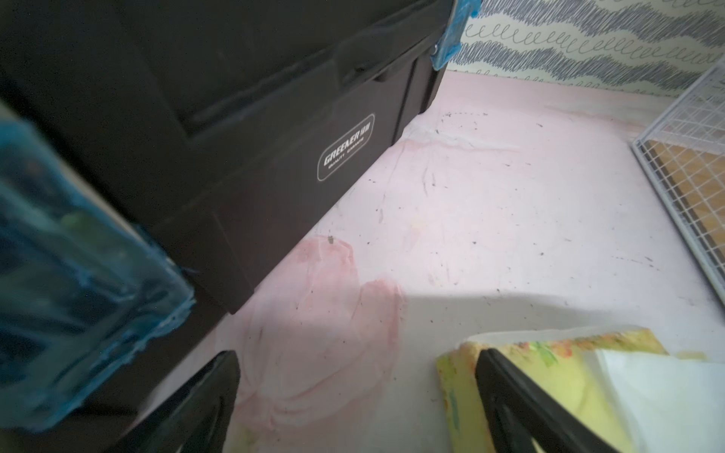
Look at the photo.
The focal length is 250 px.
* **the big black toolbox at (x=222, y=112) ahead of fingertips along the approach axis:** 16 millimeters
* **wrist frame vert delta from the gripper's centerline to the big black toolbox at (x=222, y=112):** up by 81 millimeters
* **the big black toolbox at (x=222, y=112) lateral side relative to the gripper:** left
